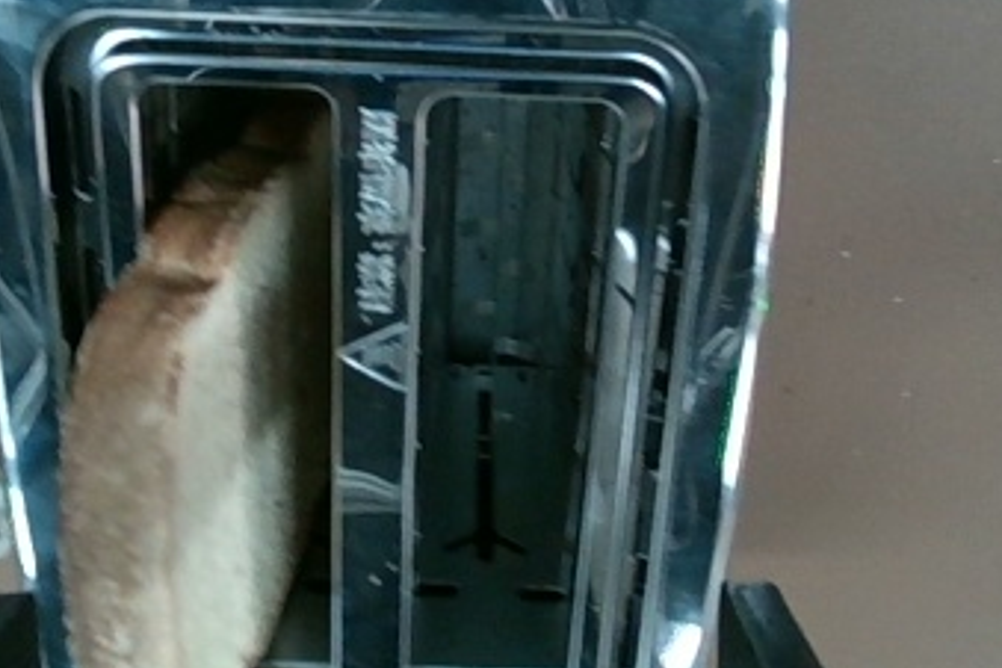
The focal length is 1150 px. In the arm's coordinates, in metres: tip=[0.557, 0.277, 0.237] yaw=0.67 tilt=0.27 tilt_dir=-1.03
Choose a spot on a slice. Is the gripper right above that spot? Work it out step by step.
Slice: at (196, 427)
Spot straight below the gripper: (416, 388)
Error right in the picture ≈ -0.036 m
Error up in the picture ≈ 0.007 m (measured parallel to the ground, though from here the point appears below the landing spot)
Picture right, in the arm's axes = (cos(yaw), sin(yaw)) = (cos(0.67), sin(0.67)) = (0.784, 0.621)
Picture up, in the arm's axes = (-sin(yaw), cos(yaw)) = (-0.621, 0.784)
Move = error right × picture right + error up × picture up = -0.036 × (0.784, 0.621) + 0.007 × (-0.621, 0.784) = (-0.033, -0.017) m
Goal = tip + move = (0.557, 0.277) + (-0.033, -0.017) = (0.524, 0.260) m
Length of the move = √((-0.033)² + (-0.017)²) = 0.037 m
Lined up (within 0.02 m)? 0.037 ≥ 0.02, so no
